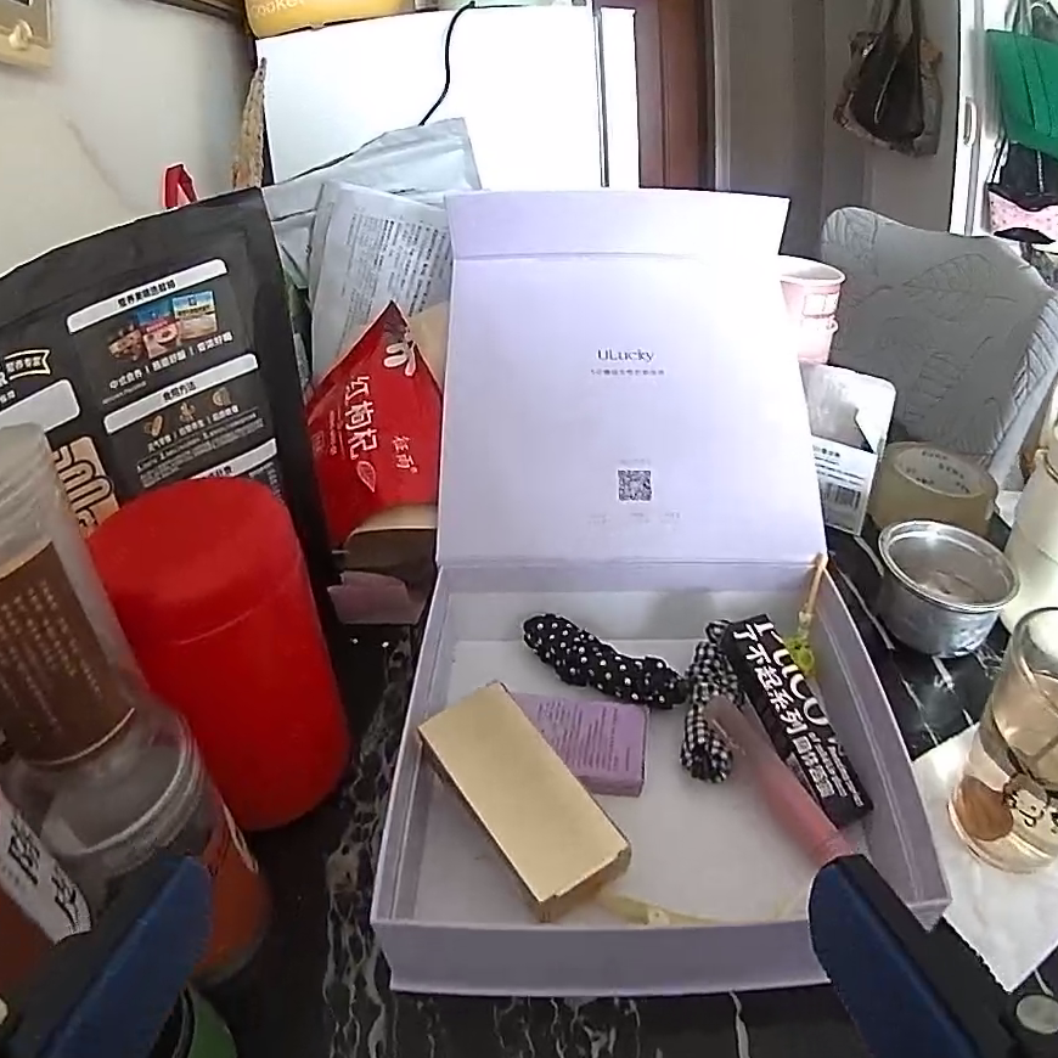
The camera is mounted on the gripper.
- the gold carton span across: 1.7 in
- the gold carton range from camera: 11.9 in
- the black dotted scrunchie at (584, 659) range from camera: 15.7 in
